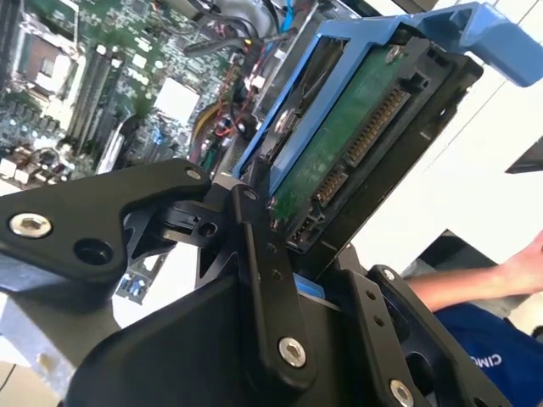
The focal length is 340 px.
From the viewpoint of this photo, pixel 315,103 is 14 centimeters away.
The distance between the lens and pixel 194,342 is 7 centimeters.
The real-world distance between pixel 194,342 and pixel 146,23 is approximately 44 centimeters.
From the viewpoint of this photo, pixel 75,13 is 40 centimeters away.
